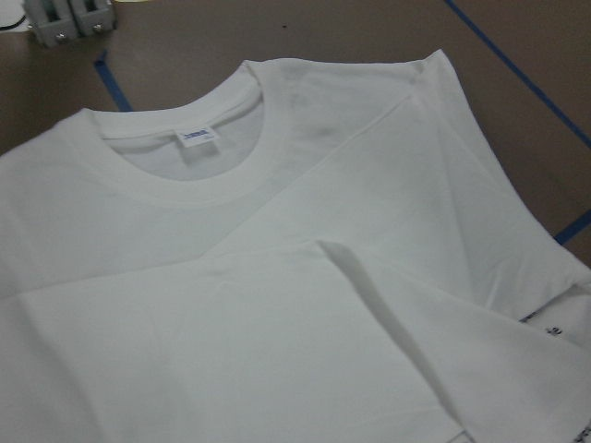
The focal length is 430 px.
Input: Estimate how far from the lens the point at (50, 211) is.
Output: Around 31.5 cm.
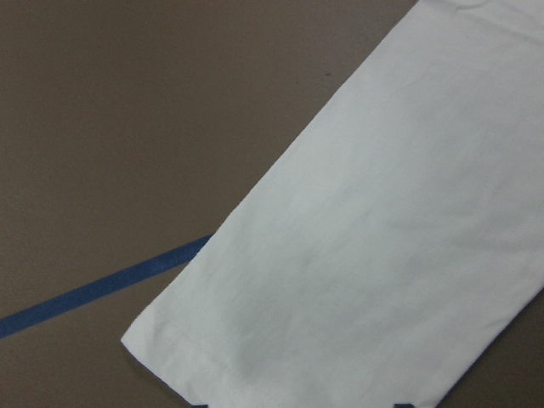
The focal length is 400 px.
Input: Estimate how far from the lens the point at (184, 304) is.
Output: Around 20.0 cm.
